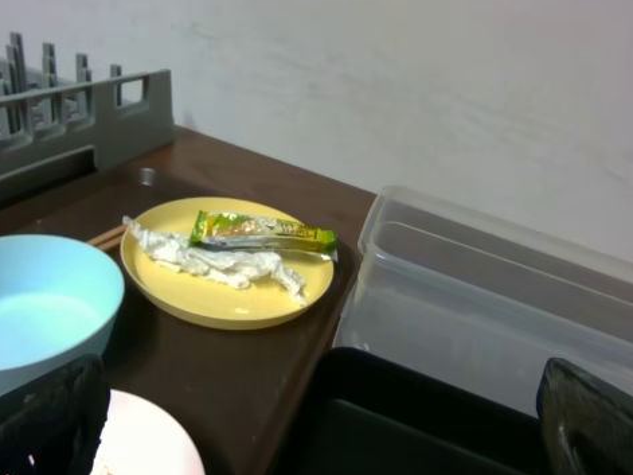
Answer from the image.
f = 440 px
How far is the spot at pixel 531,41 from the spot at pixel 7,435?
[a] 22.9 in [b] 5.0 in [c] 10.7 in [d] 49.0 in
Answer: a
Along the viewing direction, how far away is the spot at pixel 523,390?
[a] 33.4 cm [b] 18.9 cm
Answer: a
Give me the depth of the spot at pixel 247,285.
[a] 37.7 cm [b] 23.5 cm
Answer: a
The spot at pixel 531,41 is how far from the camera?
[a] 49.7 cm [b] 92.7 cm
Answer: a
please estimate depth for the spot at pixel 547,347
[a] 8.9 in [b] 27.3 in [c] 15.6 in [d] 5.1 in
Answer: c
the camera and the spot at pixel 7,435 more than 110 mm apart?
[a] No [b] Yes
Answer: a
